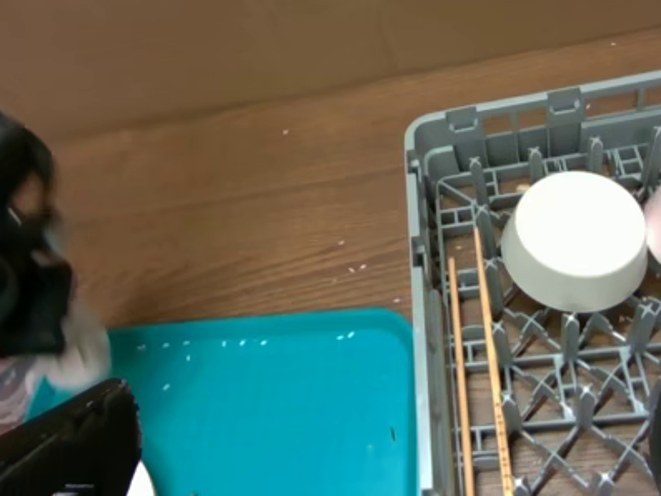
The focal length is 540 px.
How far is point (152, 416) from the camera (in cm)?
52.2
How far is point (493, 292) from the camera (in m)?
0.485
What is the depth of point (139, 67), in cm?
71.4
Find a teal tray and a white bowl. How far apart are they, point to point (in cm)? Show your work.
Teal tray: at (273, 395), depth: about 50.4 cm
White bowl: at (573, 238), depth: about 41.2 cm
Difference across the image: about 29.1 cm
Depth difference = 50.4 - 41.2 = 9.2 cm
Straight-line distance = sqrt(difference across the image^2 + depth difference^2) = sqrt(29.1^2 + 9.2^2) = 30.5 cm
